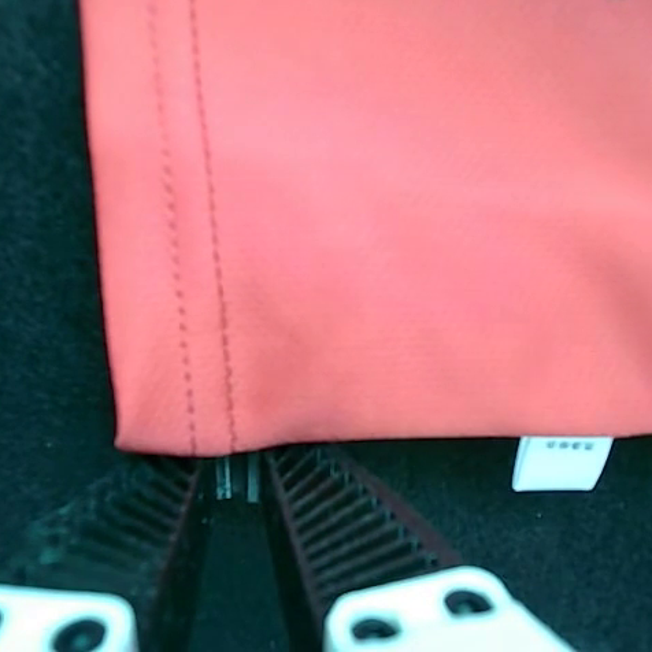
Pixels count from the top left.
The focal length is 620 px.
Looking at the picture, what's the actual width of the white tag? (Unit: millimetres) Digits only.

17

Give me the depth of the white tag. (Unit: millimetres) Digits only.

118

